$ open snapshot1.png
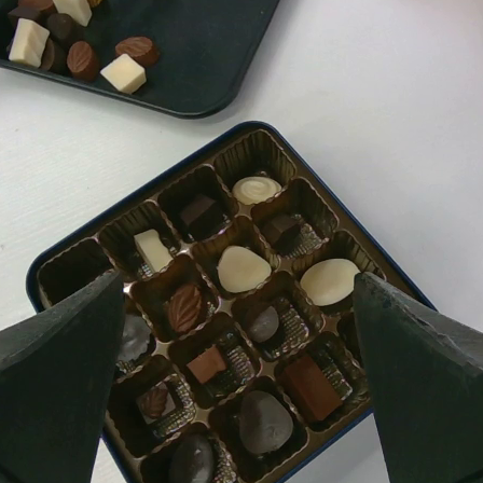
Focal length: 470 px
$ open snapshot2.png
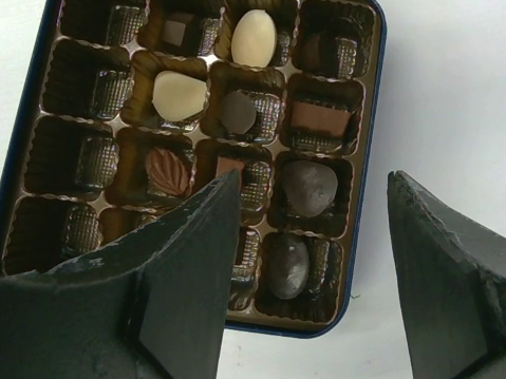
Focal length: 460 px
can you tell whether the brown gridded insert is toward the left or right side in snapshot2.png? Left.
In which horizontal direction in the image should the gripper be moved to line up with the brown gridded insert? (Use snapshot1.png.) Right.
